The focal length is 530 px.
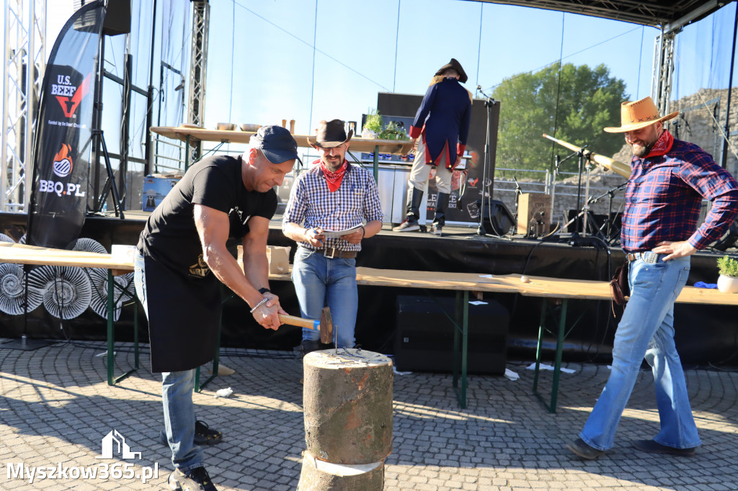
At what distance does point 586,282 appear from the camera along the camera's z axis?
14.4 ft

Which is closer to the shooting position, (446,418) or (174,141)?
(446,418)

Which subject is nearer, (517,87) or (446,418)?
(446,418)

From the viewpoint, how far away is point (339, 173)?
136 inches

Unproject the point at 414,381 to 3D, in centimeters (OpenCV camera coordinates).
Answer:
(39, 118, 455)

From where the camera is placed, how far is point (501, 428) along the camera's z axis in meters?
3.60

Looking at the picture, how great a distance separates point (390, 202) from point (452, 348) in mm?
3218

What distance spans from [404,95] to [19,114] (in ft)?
22.8

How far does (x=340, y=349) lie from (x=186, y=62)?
10029 millimetres

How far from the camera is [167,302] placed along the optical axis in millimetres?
2320

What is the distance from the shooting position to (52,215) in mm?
4930

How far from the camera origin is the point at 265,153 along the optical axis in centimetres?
223

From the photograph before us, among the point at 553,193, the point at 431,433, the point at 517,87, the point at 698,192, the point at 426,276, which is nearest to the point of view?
the point at 698,192

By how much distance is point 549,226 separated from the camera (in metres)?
6.35

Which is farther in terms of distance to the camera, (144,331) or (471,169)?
(471,169)

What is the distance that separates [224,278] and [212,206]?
0.30m

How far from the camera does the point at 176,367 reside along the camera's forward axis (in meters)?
2.30

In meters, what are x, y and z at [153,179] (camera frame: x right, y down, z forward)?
(-3.32, -1.01, 8.12)

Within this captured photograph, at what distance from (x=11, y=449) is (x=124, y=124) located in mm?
5056

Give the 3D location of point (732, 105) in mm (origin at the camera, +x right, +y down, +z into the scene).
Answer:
(6551, -2526, 9508)

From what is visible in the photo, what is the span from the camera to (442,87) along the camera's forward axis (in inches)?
217

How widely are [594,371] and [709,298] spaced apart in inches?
62.6

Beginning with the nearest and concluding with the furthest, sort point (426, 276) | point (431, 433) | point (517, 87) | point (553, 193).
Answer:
point (431, 433) → point (426, 276) → point (553, 193) → point (517, 87)
